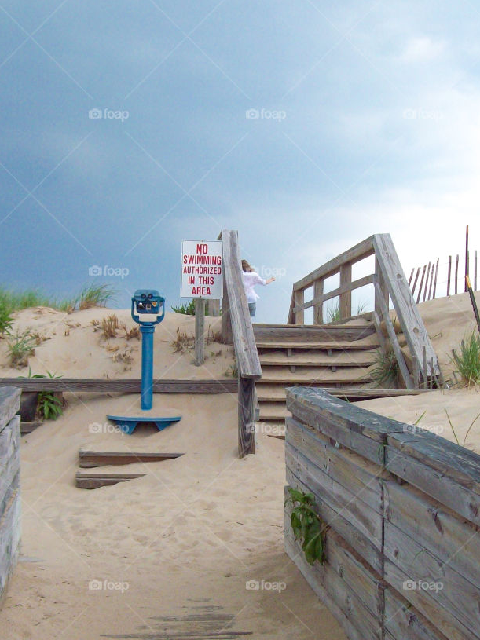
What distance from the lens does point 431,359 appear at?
7.71 m

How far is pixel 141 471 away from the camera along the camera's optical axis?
7.10 metres

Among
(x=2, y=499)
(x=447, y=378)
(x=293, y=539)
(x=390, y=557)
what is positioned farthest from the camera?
(x=447, y=378)

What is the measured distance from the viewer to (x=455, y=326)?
11.1 meters

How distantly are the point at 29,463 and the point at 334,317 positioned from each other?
22.4ft

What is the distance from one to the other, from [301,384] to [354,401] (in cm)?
93

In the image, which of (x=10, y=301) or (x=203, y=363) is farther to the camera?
(x=10, y=301)

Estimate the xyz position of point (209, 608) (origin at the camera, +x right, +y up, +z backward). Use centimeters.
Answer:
(-18, -171, -390)

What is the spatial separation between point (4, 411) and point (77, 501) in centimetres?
290

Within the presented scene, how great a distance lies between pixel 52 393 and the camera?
850 centimetres

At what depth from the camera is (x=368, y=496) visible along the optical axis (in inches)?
118

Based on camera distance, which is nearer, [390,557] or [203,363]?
[390,557]

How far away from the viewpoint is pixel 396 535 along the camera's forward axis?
268 cm

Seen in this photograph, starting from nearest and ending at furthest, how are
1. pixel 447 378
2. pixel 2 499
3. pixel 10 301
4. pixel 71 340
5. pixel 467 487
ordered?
pixel 467 487, pixel 2 499, pixel 447 378, pixel 71 340, pixel 10 301

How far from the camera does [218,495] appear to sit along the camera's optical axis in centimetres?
617

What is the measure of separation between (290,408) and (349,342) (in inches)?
182

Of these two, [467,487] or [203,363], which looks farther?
[203,363]

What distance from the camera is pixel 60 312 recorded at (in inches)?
493

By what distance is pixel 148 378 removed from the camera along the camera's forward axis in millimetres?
8120

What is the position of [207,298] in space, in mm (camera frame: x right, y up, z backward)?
(-443, 272, -9221)

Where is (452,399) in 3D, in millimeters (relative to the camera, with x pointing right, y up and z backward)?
(1766, -662, -5576)

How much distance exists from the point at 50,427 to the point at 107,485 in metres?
1.59

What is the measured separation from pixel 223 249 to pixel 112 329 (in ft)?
7.55
